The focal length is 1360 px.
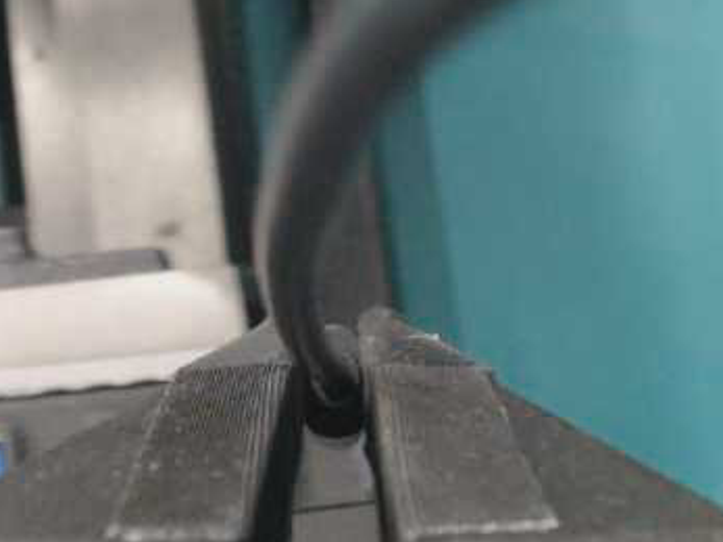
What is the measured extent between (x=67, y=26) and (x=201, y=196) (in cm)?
4.1

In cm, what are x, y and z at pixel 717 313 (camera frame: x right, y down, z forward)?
(7.5, 0.9, 28.5)

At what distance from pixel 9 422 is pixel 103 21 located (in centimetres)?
8.2

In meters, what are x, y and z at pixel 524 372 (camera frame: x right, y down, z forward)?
(0.033, 0.021, 0.278)

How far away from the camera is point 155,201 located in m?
0.247

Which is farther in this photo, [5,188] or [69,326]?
[5,188]

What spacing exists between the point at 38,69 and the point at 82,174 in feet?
0.070

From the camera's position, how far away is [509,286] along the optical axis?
282 mm

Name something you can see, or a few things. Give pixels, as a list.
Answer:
- dark grey cable (380, 90)

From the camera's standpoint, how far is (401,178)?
285 millimetres

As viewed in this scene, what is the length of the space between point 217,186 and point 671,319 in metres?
0.101

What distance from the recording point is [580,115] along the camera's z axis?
0.292 meters

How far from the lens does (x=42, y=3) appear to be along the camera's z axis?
25.2cm

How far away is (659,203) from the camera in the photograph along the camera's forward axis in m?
0.289

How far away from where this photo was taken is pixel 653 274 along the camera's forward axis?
0.937 ft

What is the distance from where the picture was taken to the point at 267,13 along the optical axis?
290mm

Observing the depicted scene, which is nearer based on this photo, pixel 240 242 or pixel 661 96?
pixel 240 242

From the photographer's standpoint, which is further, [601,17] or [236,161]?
[601,17]
